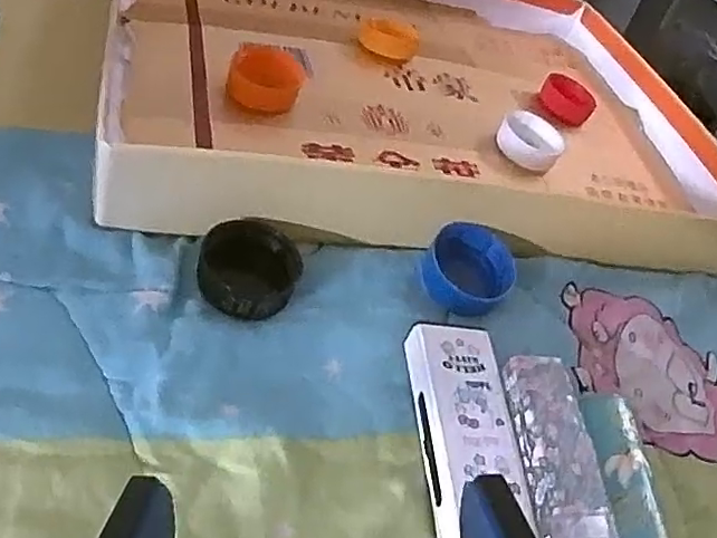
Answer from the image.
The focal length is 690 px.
Considering only the black cap near [251, 266] and the red cap near [567, 99], is the black cap near [251, 266] in the foreground or the background?

The foreground

Should a planner that only sees the left half of the picture be able to grasp the red cap near [567, 99]?

No

Suppose I flip the picture like a mirror. Where does the black cap near [251, 266] land relative to the red cap near [567, 99]: left or right?

Right

In pixel coordinates with the origin at the top-left and y increasing downward, which has the smaller y value: the black cap near [251, 266] or the red cap near [567, 99]?

The red cap

To get the red cap near [567, 99] sharp after focusing on the black cap near [251, 266], would the focus have to move farther out?

Yes

